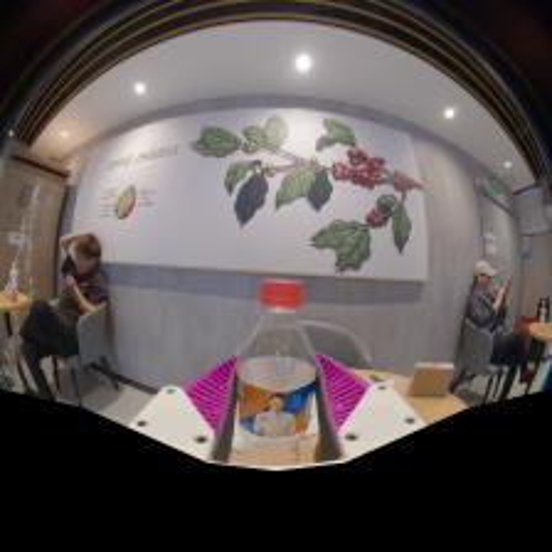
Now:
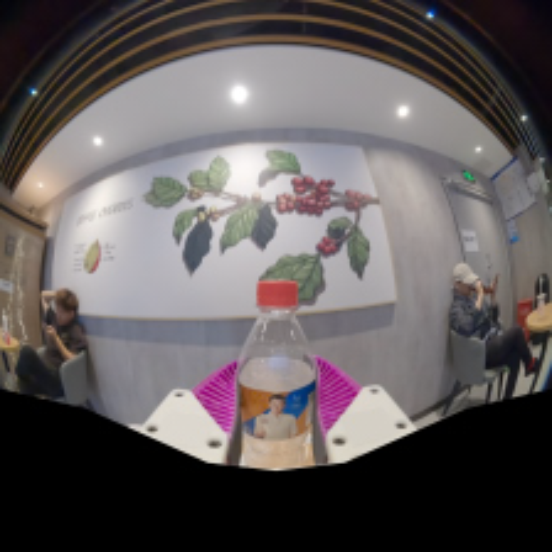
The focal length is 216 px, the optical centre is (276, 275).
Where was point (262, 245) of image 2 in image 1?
[317, 206]
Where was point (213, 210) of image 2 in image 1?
[269, 166]
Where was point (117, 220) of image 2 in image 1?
[158, 166]
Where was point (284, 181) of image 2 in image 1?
[341, 150]
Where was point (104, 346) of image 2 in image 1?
[130, 296]
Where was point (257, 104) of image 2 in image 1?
[319, 75]
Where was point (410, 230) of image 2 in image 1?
[444, 220]
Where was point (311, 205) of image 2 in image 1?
[364, 178]
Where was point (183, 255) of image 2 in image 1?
[235, 205]
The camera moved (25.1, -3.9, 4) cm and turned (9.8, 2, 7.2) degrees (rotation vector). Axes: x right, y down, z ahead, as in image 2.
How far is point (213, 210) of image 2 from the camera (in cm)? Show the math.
Same point in image 1: (269, 166)
Lens distortion: too large to triangulate
Estimated depth: about 133.8 cm
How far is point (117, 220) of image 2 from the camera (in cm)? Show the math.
Same point in image 1: (158, 166)
Lens distortion: too large to triangulate
Estimated depth: about 132.9 cm
